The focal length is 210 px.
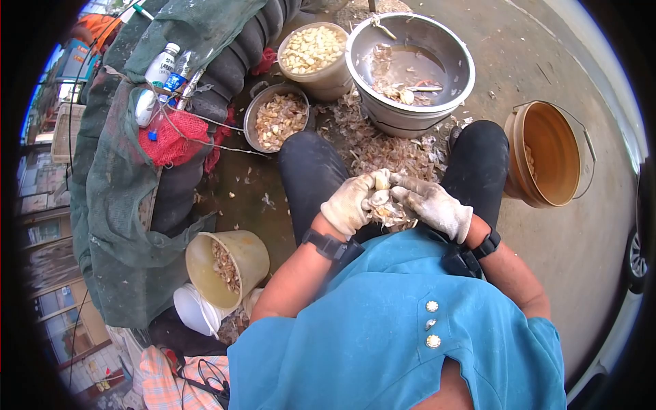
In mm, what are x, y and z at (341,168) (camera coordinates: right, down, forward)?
(14, -85, 438)

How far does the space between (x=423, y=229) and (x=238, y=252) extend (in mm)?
640

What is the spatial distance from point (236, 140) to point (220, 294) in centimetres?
76.0

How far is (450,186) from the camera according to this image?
14.52 inches

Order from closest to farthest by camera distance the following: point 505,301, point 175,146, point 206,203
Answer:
point 505,301 < point 175,146 < point 206,203

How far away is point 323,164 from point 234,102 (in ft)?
2.720

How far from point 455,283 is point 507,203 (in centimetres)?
74.1

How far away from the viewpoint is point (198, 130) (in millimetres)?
382

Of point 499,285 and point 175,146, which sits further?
point 175,146

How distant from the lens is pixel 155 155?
33.5 cm

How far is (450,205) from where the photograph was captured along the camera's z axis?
0.266 metres

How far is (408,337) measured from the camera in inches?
6.79

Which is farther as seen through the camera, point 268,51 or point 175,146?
point 268,51

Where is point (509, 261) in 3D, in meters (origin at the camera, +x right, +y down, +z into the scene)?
(0.258, 0.077, 0.222)

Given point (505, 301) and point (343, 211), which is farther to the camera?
point (343, 211)

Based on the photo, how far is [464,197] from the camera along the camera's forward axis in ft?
1.104

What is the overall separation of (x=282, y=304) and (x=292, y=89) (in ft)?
2.346

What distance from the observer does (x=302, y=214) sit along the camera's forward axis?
0.407 m

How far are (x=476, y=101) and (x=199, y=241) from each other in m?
1.318

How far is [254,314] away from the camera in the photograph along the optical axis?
0.988 ft

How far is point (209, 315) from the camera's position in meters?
0.690

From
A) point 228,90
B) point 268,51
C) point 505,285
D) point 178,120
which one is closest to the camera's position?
point 505,285

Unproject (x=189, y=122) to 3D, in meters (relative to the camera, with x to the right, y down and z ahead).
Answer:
(-0.327, -0.197, 0.359)
